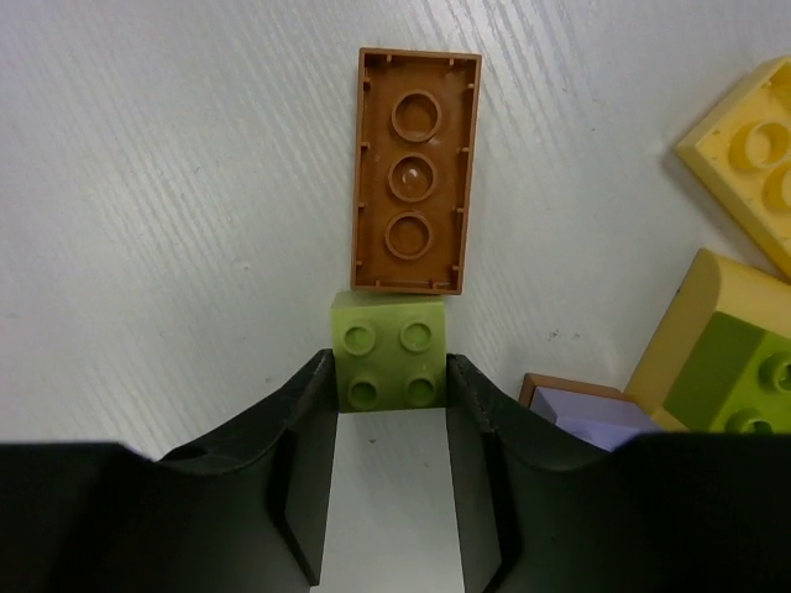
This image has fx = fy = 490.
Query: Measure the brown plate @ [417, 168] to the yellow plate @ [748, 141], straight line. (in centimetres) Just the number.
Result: 8.8
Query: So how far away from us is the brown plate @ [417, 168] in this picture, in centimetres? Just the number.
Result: 13.4
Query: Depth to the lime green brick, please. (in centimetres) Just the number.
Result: 13.5
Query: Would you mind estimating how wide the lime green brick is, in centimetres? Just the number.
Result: 3.1
